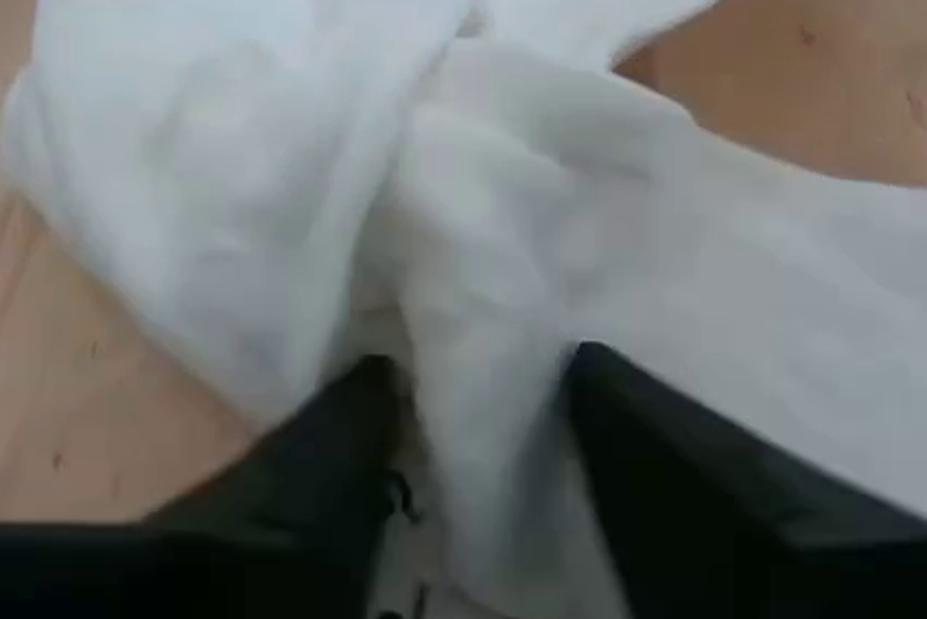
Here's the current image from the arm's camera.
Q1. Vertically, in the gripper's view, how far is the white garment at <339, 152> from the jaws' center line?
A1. 3.7 cm up.

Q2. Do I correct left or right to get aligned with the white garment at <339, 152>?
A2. Left.

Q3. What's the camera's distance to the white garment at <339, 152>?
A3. 9.6 cm.

